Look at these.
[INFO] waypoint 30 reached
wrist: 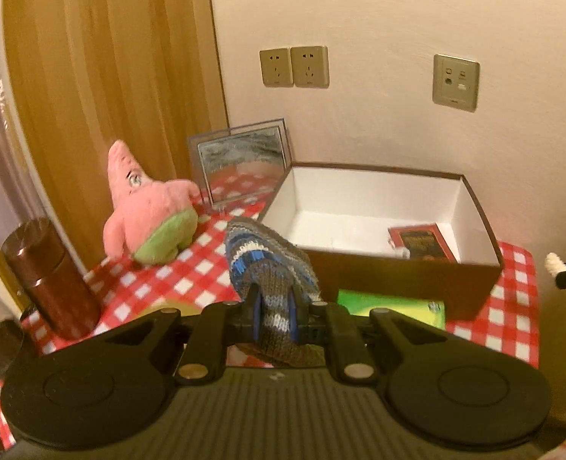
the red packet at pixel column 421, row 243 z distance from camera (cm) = 47
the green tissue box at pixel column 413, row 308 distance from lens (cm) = 28
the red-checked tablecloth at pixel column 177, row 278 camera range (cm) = 47
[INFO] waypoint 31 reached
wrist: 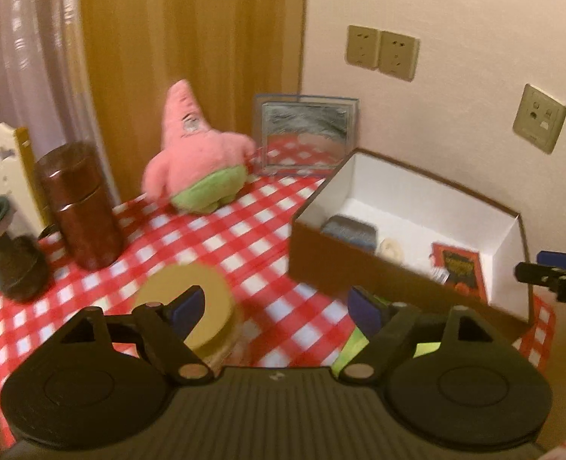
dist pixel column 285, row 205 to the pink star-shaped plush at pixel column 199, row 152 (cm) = 19
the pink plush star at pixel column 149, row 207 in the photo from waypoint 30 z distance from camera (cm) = 45
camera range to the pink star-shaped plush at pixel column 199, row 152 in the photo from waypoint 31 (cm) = 44
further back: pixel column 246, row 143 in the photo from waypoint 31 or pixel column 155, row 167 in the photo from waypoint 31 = pixel column 246, row 143 in the photo from waypoint 31
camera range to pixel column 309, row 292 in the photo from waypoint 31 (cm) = 40
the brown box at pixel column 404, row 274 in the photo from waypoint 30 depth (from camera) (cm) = 31
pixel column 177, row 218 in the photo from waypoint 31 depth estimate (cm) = 50
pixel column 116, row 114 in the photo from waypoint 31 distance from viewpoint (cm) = 42
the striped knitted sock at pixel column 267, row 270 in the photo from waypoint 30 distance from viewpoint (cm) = 15
